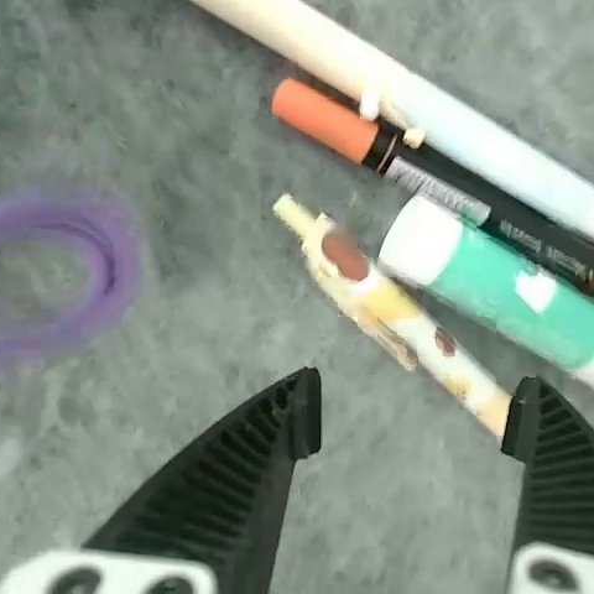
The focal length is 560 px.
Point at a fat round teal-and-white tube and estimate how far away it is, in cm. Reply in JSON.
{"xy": [519, 298], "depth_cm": 14.1}
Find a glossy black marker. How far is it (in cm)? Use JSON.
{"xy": [494, 223], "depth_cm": 14.8}
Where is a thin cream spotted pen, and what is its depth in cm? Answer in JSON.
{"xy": [389, 311], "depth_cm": 14.8}
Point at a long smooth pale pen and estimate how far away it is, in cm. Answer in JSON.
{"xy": [432, 118], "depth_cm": 13.9}
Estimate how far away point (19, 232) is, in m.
0.145
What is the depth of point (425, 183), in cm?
14.7
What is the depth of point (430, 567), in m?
0.182
